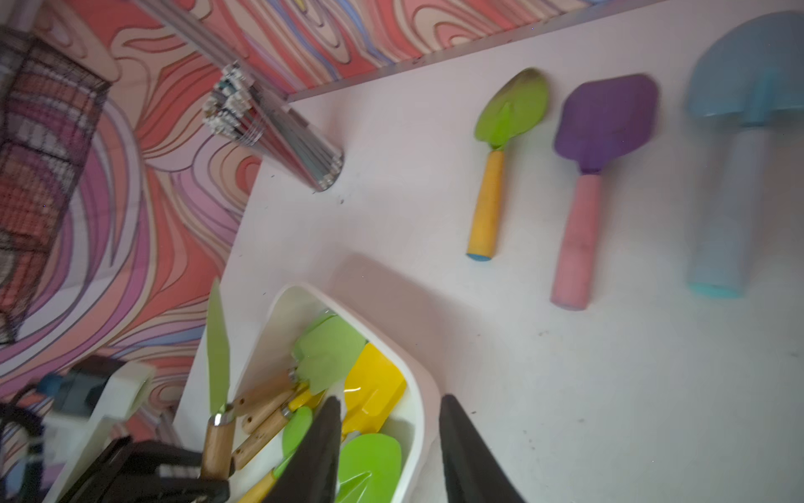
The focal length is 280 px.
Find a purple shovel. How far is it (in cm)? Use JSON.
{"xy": [609, 109], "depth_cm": 24.0}
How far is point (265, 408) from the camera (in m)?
0.362
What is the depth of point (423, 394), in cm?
23.1
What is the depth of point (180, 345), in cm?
63.3
